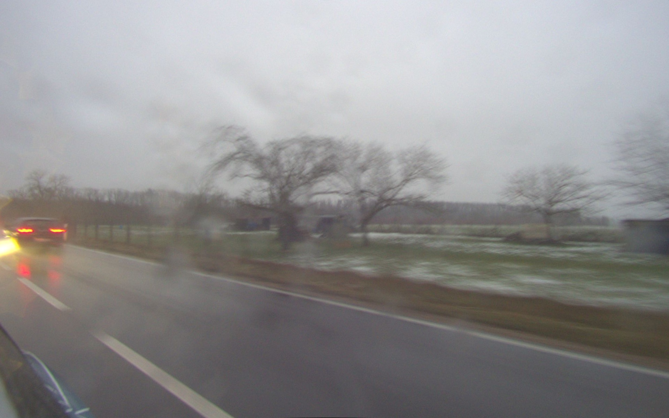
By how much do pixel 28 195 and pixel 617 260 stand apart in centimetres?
8965

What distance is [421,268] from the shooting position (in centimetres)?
1605

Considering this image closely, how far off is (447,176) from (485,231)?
20.2 m

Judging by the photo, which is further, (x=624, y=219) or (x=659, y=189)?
(x=624, y=219)

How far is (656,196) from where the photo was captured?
715 inches

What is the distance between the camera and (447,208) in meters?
25.8

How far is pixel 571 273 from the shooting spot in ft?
49.4

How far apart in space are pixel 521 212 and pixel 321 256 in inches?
953

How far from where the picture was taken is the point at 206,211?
75.0 metres

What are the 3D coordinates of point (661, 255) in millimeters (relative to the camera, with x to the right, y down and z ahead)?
(23106, 3212, 24210)

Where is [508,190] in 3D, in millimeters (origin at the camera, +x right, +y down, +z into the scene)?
(19267, -1785, 37305)

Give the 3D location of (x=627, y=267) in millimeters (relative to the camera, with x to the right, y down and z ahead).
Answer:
(14645, 2837, 17060)

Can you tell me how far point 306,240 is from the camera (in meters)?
33.7

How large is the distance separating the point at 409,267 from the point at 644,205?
1373 cm

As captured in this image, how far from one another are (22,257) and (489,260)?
22091mm

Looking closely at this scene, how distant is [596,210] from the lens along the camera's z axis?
109ft

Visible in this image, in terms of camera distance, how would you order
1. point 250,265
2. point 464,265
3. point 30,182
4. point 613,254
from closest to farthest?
point 250,265 < point 464,265 < point 613,254 < point 30,182

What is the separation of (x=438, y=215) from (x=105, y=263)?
2134cm

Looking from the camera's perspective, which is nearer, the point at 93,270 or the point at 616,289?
the point at 93,270

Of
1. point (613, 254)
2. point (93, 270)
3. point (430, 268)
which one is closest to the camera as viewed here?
point (93, 270)

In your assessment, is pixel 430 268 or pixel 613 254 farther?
pixel 613 254

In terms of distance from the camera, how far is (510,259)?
20.6 m

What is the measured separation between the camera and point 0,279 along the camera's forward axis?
26.5 ft
